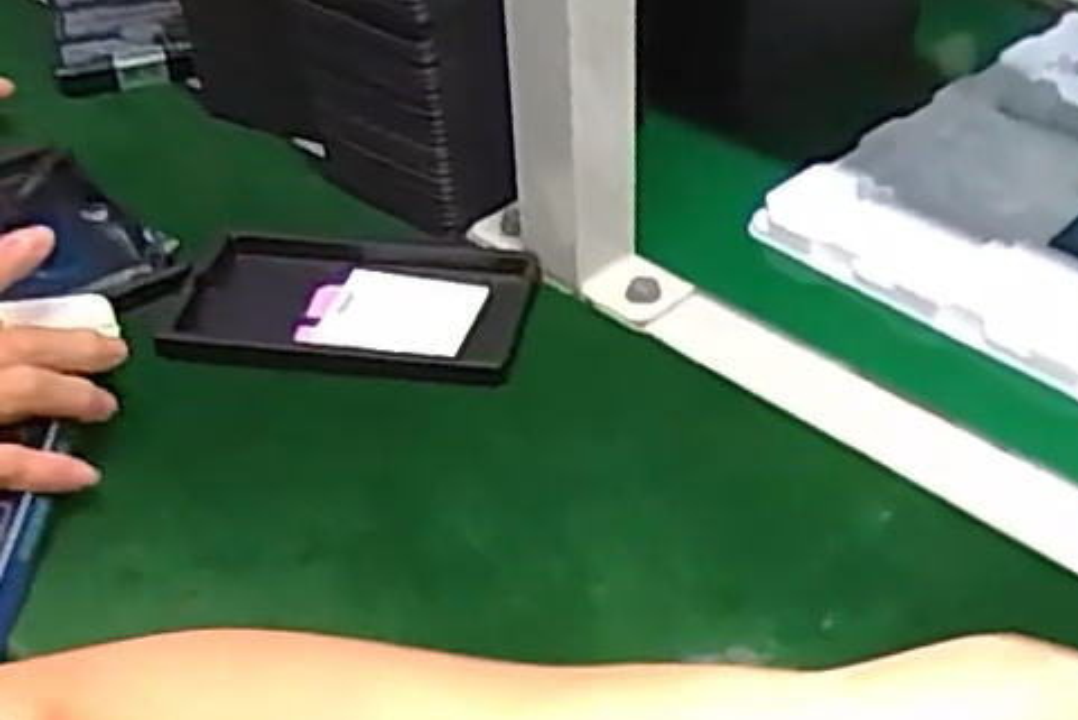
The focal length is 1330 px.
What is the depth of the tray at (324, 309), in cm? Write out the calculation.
Endpoints: (183, 290), (528, 319)
Physical size ≈ 16.0 cm
Size in pixels = sqrt((528 - 183)^2 + (319 - 290)^2) = 346 px
Distance = focal length * physical size / size in pixels = 1330 * 16.0 / 346 = 61.5 cm
